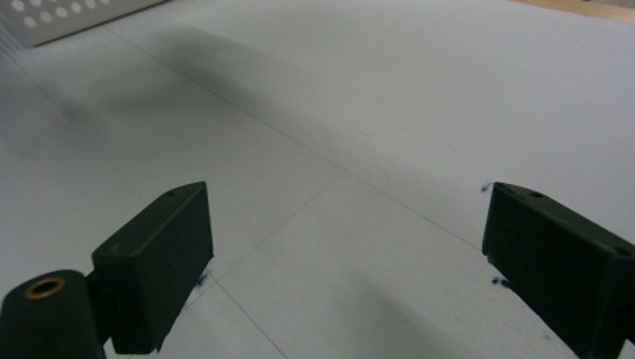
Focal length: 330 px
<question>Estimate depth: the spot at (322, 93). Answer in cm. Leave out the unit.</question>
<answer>25.1</answer>
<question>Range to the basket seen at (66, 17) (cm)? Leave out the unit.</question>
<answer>33.9</answer>
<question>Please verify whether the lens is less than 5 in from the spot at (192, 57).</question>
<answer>no</answer>
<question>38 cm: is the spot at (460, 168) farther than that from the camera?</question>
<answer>no</answer>
